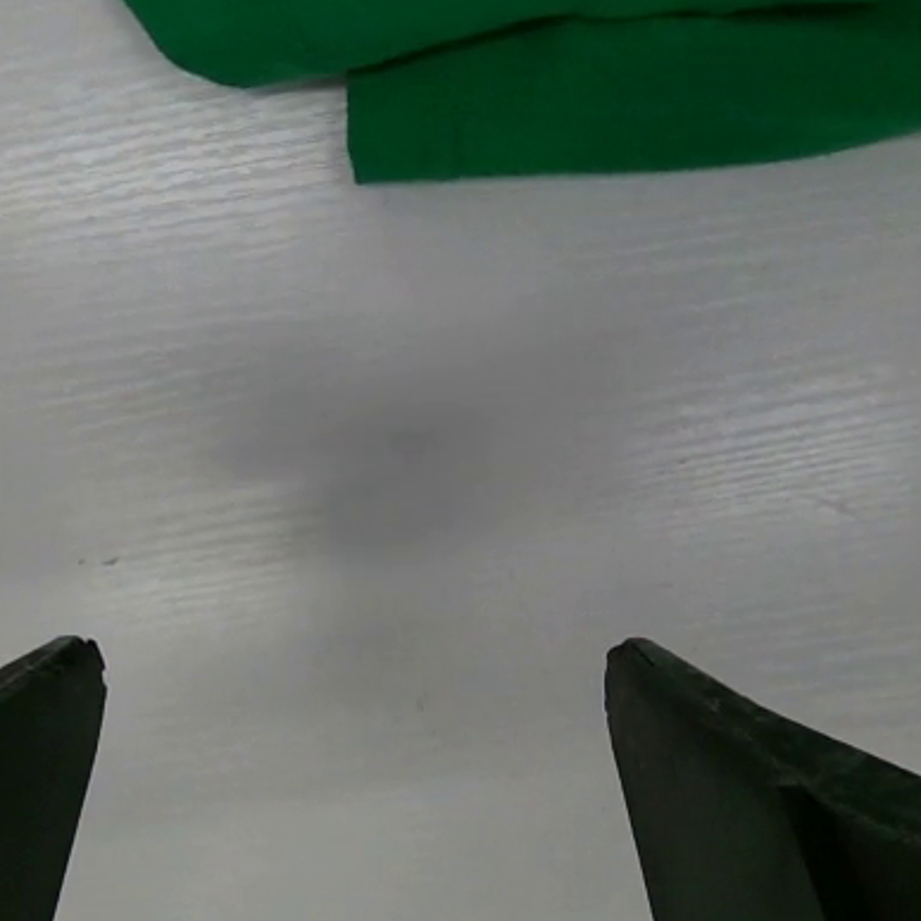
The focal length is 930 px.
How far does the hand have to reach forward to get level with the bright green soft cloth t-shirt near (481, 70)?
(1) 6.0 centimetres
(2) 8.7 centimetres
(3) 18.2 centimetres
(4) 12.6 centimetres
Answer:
(2)
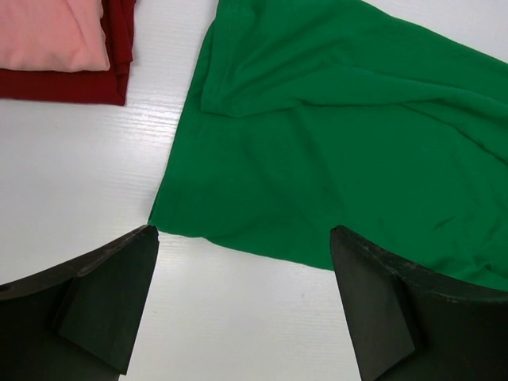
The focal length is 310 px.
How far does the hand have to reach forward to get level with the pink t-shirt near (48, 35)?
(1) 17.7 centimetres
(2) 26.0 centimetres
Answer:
(1)
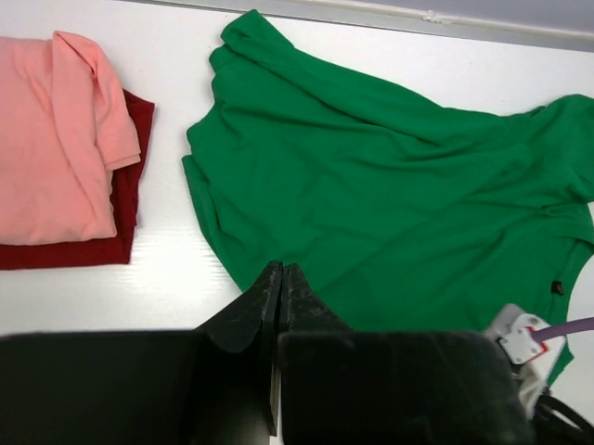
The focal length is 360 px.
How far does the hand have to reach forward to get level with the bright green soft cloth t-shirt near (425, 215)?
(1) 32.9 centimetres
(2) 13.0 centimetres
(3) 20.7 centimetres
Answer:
(3)
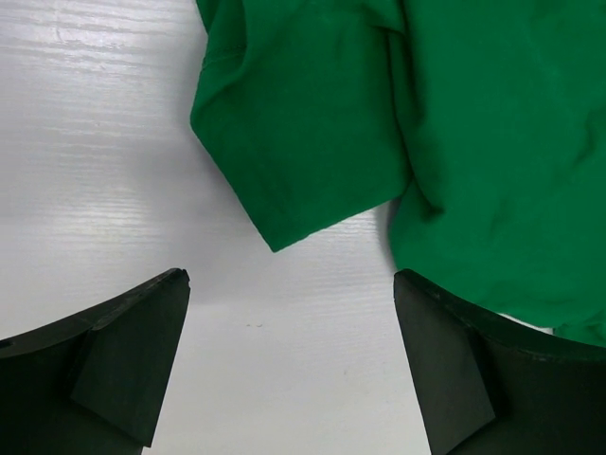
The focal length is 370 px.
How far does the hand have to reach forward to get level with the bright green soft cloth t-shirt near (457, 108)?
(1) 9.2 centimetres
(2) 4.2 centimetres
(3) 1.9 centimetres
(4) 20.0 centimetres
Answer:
(1)
